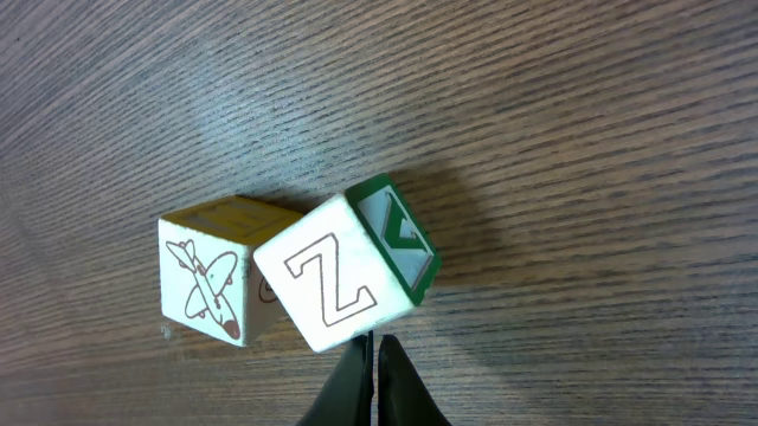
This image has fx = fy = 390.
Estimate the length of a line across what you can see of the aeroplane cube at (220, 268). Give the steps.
True size ≈ 4.1 cm
Opposite edges: (209, 334), (234, 197)
Size in the image = √((234 − 209)² + (334 − 197)²) = 139 px
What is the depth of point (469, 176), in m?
0.099
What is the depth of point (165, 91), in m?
0.127
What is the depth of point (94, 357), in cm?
18.2
